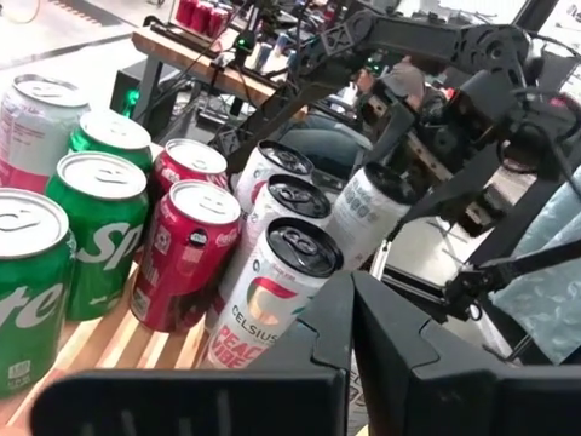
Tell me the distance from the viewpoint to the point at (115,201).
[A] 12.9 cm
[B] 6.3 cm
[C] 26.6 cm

[C]

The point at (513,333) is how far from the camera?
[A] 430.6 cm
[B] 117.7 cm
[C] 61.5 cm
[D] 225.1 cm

[D]

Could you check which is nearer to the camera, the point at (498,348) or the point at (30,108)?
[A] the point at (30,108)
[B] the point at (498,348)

[A]

